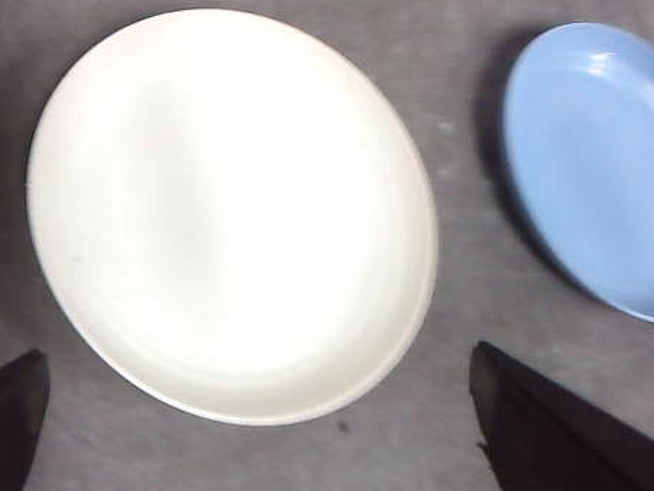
[request] How far in the gripper's pointing direction does the blue plate @ 615,171 lie beyond the fingertips? (in m)
[reply] 0.314 meters
[request] From the tips of the fingers, how far forward along the approach axis is the white plate @ 233,214? (in m)
[reply] 0.207 meters
[request] How far must the arm move sideways so the gripper is aligned with the white plate @ 233,214? (in m)
[reply] Left: 0.016 meters
[request] Looking at the image, is the blue plate @ 615,171 situated on the gripper's left or right?
[reply] Right
